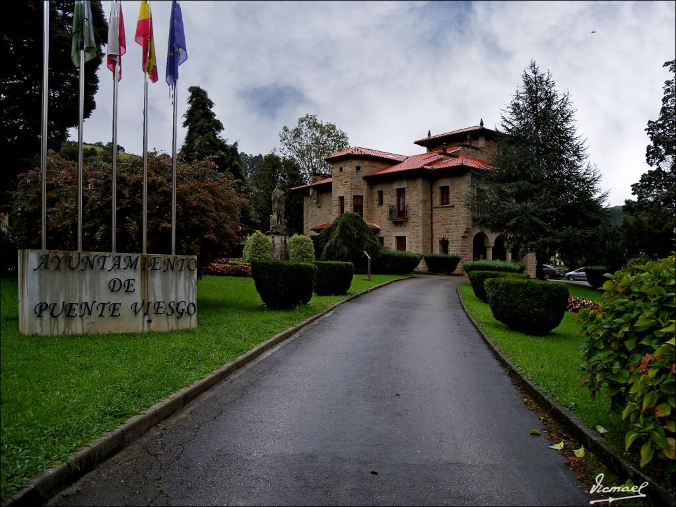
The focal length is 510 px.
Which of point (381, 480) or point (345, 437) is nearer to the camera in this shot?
point (381, 480)

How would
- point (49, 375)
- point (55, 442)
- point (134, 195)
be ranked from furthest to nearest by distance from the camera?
point (134, 195) > point (49, 375) > point (55, 442)

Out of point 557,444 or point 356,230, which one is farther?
point 356,230

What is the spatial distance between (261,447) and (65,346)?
4583mm

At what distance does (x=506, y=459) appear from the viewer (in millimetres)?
4316

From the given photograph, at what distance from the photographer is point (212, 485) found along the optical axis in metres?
3.69

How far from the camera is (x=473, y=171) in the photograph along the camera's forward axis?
33438mm

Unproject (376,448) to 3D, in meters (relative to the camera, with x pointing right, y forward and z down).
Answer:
(0.34, 4.48, 1.73)

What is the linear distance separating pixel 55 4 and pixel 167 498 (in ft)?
74.7

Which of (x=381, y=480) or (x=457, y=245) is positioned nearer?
(x=381, y=480)

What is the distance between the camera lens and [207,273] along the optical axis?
24531mm

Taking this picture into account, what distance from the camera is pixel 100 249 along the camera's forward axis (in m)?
11.5

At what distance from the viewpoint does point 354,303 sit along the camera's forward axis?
16.3 m

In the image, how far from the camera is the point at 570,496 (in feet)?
12.0

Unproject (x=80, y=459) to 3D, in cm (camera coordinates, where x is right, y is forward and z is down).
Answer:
(-192, 378, 154)

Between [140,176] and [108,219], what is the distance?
1.21 meters

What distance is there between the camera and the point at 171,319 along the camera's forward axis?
977cm

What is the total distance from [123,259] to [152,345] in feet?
6.42

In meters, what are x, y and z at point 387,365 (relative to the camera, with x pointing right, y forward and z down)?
(0.77, 7.95, 1.76)

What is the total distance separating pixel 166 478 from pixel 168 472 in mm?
109

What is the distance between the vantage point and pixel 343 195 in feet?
132

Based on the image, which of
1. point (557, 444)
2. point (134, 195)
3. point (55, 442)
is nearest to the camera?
point (55, 442)

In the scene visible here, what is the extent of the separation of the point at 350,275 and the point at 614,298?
45.1 ft
